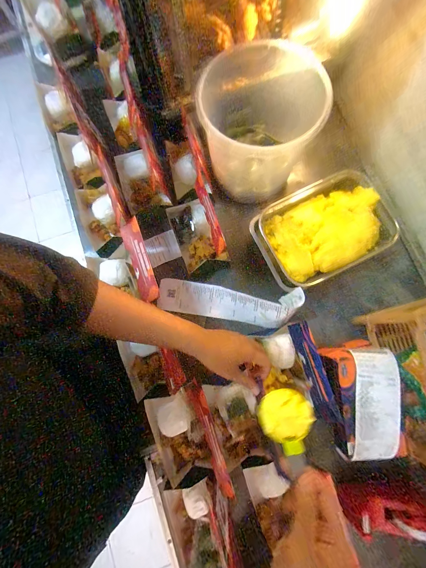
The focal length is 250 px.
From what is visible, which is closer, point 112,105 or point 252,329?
point 252,329

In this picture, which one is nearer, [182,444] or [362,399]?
[362,399]

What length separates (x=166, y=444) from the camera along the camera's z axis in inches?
21.08

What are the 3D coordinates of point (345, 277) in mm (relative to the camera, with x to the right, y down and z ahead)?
(336, -18, 637)

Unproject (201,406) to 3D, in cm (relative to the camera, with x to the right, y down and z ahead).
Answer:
(-2.5, 25.2, 51.9)

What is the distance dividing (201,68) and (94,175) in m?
0.354

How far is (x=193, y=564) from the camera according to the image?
1.585 feet

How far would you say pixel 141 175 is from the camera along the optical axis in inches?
26.43

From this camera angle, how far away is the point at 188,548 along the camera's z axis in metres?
0.492

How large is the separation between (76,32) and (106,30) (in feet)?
0.269

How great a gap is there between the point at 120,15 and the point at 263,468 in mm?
1150

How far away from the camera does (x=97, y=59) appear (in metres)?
0.715

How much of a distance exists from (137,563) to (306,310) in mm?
1478

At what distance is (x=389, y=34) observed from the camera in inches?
20.50

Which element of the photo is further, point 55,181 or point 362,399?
point 55,181

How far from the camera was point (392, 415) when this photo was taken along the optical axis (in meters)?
0.449

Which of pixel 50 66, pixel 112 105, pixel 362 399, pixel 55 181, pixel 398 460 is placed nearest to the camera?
pixel 362 399

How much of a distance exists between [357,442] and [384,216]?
48.0 centimetres

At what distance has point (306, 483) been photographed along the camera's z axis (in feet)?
0.883

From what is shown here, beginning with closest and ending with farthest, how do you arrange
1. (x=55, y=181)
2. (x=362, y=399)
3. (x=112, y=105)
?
(x=362, y=399) < (x=112, y=105) < (x=55, y=181)

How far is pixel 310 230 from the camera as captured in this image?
57.9cm

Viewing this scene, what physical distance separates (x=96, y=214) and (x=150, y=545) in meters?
1.547

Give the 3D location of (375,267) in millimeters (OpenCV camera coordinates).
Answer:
(408, -42, 633)
